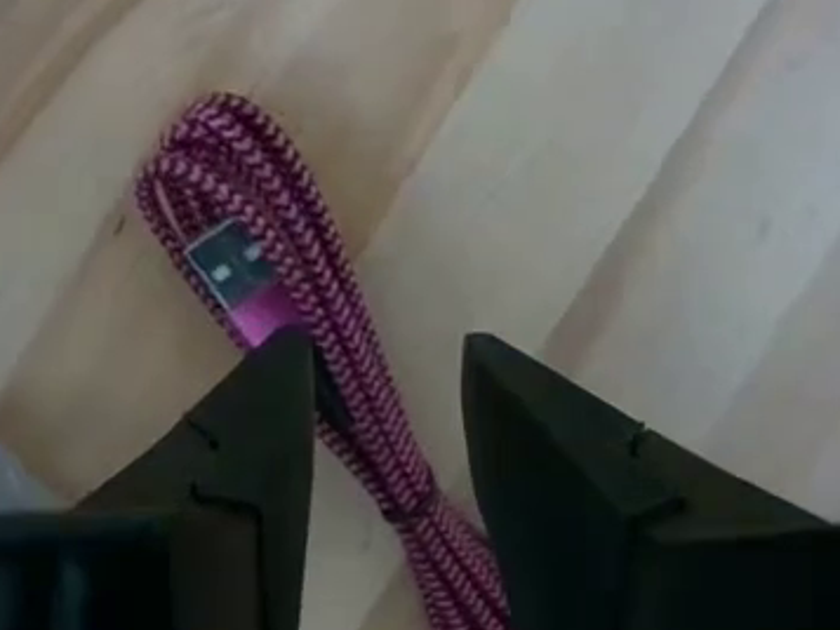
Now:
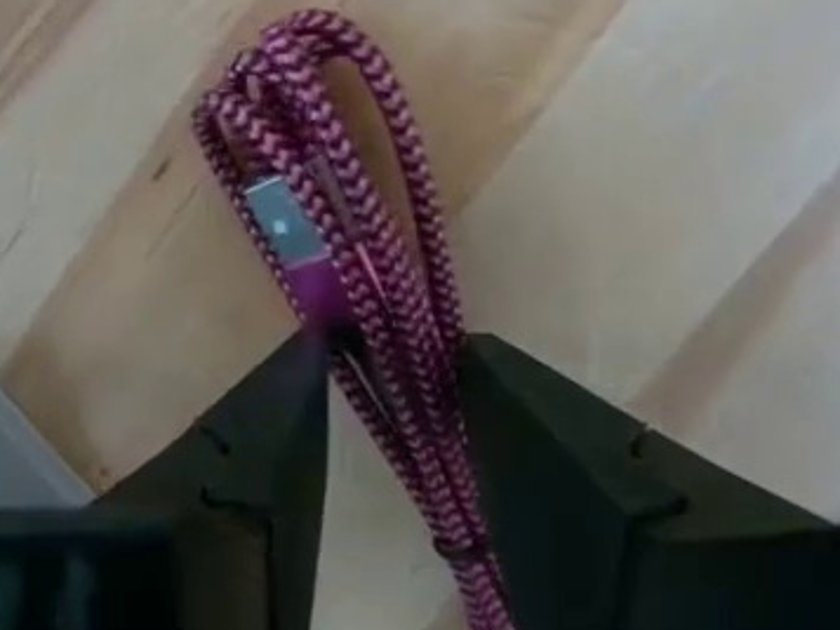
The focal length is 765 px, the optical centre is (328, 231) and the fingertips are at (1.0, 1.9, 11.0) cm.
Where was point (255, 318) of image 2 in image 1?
[201, 353]
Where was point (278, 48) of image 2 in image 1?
[211, 115]
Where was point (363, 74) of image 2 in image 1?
[272, 148]
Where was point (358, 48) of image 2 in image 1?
[267, 128]
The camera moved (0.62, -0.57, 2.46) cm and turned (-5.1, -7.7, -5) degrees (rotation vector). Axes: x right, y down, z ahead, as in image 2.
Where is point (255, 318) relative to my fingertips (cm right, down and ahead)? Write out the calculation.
In image 1: (201, 353)
Lens distortion: small
Corrected for the turn = (201, 353) rotated by (5.1, 7.7, 5) degrees = (299, 276)
Parallax in x = 299 - 255 = 44 px
Pixels from centre = 299 - 328 = -29 px
Depth = (focal length · move right - pixels from centre · move ahead) / parallax = (765 · 0.62 - (-29) · 2.46) / 44 = (474.3 - (-71.34)) / 44 = 545.64 / 44 = 12.4 cm
Right of the camera = (x - centre x) · depth / focal length = (255 - 328) · 12.4 / 765 = -1.2 cm
Down from the camera = (y - centre y) · depth / focal length = (318 - 231) · 12.4 / 765 = 1.4 cm
From the fingertips = (right, down, depth) - fingertips = (-1.2, 1.4, 12.4) - (1.0, 1.9, 11.0) = (-2.2, -0.5, 1.4) cm
Would closing now pinch that exact spot? no
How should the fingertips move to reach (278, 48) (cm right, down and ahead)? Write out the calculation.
In image 1: (211, 115)
Lens distortion: small
Corrected for the turn = (211, 115) rotated by (5.1, 7.7, 5) degrees = (327, 40)
Parallax in x = 327 - 278 = 49 px
Pixels from centre = 327 - 328 = -1 px
Depth = (focal length · move right - pixels from centre · move ahead) / parallax = (765 · 0.62 - (-1) · 2.46) / 49 = (474.3 - (-2.46)) / 49 = 476.76 / 49 = 9.7 cm
Right of the camera = (x - centre x) · depth / focal length = (278 - 328) · 9.7 / 765 = -0.6 cm
Down from the camera = (y - centre y) · depth / focal length = (48 - 231) · 9.7 / 765 = -2.3 cm
From the fingertips = (right, down, depth) - fingertips = (-0.6, -2.3, 9.7) - (1.0, 1.9, 11.0) = (-1.6, -4.2, -1.3) cm
Would closing now pinch that exact spot? no
